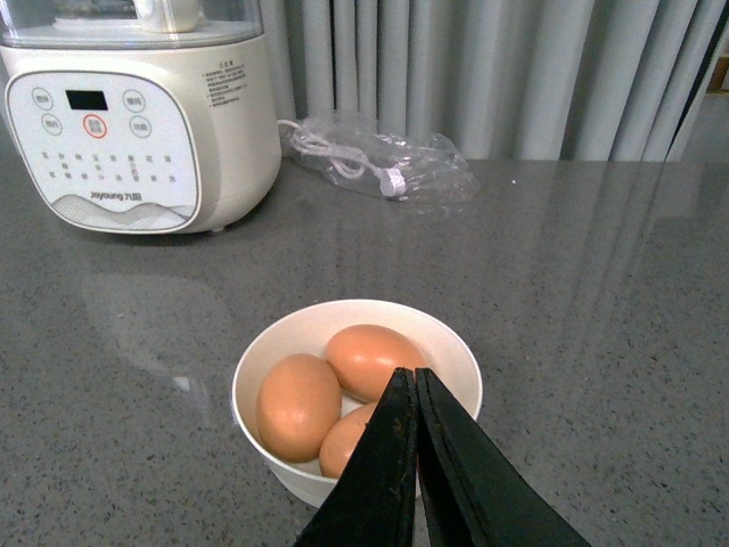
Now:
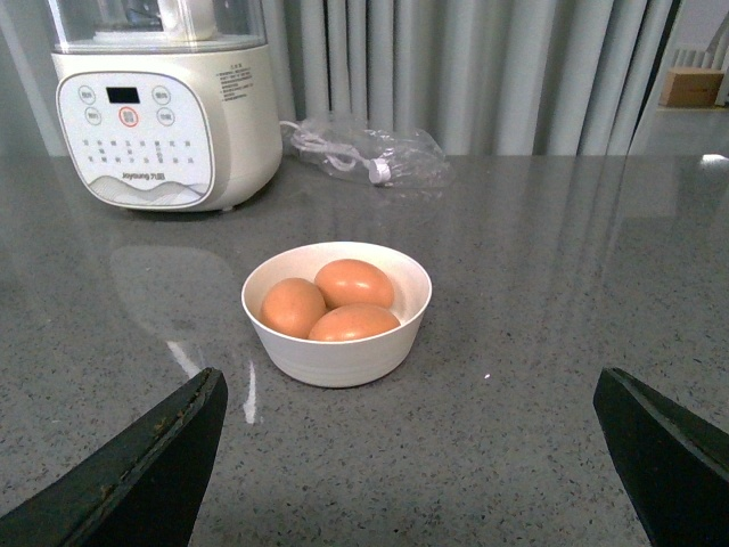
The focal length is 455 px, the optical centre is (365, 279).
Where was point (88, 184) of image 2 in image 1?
[50, 203]
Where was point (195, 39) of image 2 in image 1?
[176, 30]
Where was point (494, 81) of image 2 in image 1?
[520, 76]
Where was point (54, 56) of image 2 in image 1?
[2, 49]
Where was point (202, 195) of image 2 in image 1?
[187, 218]
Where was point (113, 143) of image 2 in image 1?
[77, 156]
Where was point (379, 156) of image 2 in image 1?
[393, 166]
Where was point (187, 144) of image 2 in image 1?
[167, 159]
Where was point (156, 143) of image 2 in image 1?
[130, 157]
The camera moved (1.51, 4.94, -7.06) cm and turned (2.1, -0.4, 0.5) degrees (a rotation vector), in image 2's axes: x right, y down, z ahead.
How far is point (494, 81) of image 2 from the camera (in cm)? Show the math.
Same point in image 1: (520, 76)
Lens distortion: small
Without the rotation = (520, 76) rotated by (-2.1, 0.4, -0.5) degrees = (519, 94)
Shift in x = 519 - 494 = 25 px
Pixels from centre = 519 - 365 = 154 px
Depth = (focal length * move right - pixels from centre * move ahead) / shift = (455 * 1.51 - 154 * (-7.06)) / 25 = (687.05 - (-1087.24)) / 25 = 1774.29 / 25 = 71.0 cm
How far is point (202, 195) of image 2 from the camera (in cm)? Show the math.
Same point in image 1: (187, 218)
Lens distortion: small
Without the rotation = (187, 218) rotated by (-2.1, 0.4, -0.5) degrees = (191, 237)
Shift in y = 237 - 195 = 42 px
Pixels from centre = 237 - 279 = -42 px
Depth = (focal length * move down - pixels from centre * move ahead) / shift = (455 * 4.94 - (-42) * (-7.06)) / 42 = (2247.7 - 296.52) / 42 = 1951.18 / 42 = 46.5 cm
